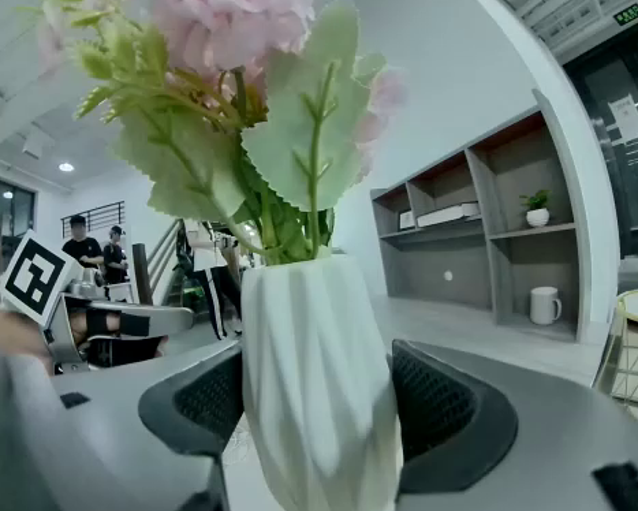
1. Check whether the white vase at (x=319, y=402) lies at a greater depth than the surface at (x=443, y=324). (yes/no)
no
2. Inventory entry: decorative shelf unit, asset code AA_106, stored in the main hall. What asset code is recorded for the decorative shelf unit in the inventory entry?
AA_106
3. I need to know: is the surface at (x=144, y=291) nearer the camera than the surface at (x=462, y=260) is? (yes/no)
no
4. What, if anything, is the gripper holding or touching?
The gripper is holding a white vase containing artificial-looking flowers.
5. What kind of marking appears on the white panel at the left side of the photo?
A black-and-white square fiducial marker
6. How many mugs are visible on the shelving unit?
One mug
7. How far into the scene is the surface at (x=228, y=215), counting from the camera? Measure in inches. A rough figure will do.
3 inches
